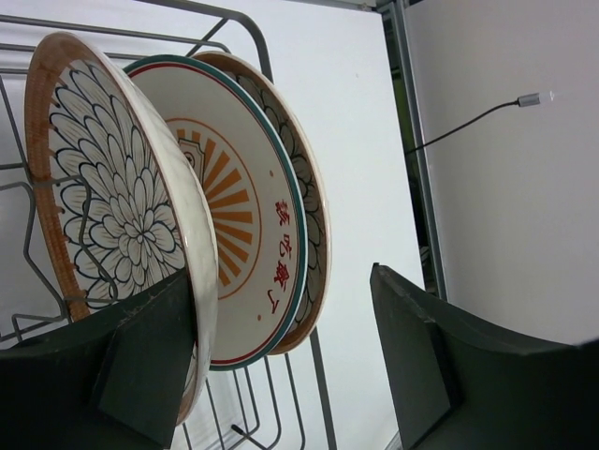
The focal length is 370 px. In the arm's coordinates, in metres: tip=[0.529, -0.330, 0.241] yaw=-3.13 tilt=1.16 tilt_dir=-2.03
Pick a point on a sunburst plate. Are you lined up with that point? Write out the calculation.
Sunburst plate: pixel (239, 244)
Where the gripper would land if lowered vertically: (105, 265)
Error right in the picture ≈ 0.034 m
Error up in the picture ≈ 0.015 m
Picture right, in the arm's axes = (cos(yaw), sin(yaw)) = (cos(-3.13), sin(-3.13)) = (-1.000, -0.012)
Picture up, in the arm's axes = (-sin(yaw), cos(yaw)) = (0.012, -1.000)
Move = error right × picture right + error up × picture up = 0.034 × (-1.000, -0.012) + 0.015 × (0.012, -1.000) = (-0.034, -0.015) m
Target = tip + move = (0.529, -0.330) + (-0.034, -0.015) = (0.495, -0.345) m
Distance to move = √((-0.034)² + (-0.015)²) = 0.037 m
Lined up (within 0.02 m)? 0.037 ≥ 0.02, so no
